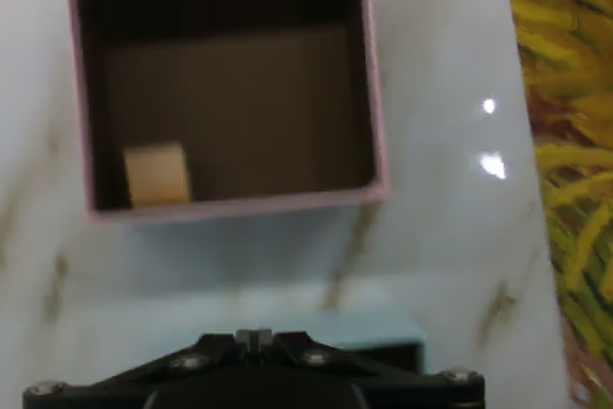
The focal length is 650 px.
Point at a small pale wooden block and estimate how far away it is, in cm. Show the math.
Location: (154, 162)
Opposite edges: (128, 179), (188, 171)
Size in the image = √((188 − 128)² + (179 − 171)²) = 61 px
Actual size ≈ 3.2 cm
Distance = focal length × actual size ÷ size in the image = 650 × 3.2 ÷ 61 = 34.1 cm
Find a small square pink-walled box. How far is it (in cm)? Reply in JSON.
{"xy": [222, 15], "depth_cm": 37.2}
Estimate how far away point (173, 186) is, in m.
0.344
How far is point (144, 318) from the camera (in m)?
0.373
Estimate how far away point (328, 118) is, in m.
0.374
